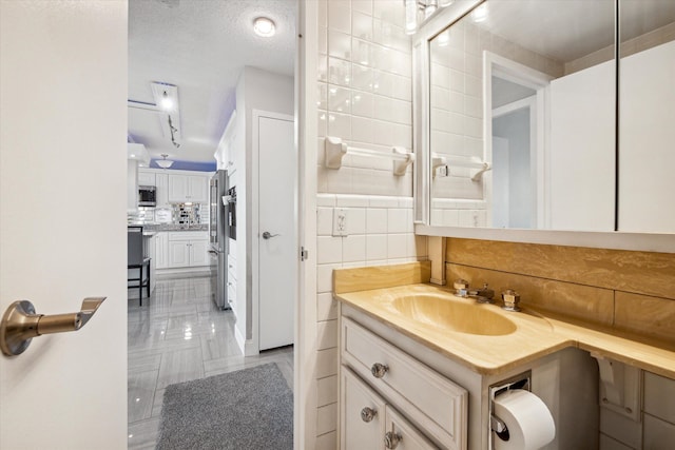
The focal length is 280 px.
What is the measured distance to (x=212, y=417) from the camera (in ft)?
5.52

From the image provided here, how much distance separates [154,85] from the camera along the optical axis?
2939mm

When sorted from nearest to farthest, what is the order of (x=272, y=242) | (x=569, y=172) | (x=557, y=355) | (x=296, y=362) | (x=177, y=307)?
(x=557, y=355) < (x=569, y=172) < (x=296, y=362) < (x=272, y=242) < (x=177, y=307)

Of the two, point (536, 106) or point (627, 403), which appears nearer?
point (627, 403)

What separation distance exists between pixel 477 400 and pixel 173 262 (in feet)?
22.8

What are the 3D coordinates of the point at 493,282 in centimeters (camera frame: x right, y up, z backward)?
(64, -24, -118)

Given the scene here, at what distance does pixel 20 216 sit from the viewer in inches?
15.7

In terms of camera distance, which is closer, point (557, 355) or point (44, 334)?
point (44, 334)

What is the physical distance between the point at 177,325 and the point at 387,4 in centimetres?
346

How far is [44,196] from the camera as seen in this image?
1.49ft

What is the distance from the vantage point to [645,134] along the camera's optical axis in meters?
0.76

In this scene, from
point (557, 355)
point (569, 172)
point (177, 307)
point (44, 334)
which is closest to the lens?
point (44, 334)

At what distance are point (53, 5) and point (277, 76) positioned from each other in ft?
8.18

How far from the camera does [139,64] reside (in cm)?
256

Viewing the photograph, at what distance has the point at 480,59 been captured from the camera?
1.24 m

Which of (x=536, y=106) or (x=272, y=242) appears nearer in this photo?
(x=536, y=106)

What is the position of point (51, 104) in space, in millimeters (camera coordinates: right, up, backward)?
(-472, 198, -469)

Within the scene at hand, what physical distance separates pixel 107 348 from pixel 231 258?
9.02 feet

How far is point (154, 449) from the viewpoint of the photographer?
4.76ft

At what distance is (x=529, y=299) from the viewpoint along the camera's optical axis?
3.45 ft

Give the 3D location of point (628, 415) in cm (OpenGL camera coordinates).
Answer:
(82, -54, -81)

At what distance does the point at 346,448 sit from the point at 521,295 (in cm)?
90

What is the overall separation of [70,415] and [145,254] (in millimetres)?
4219
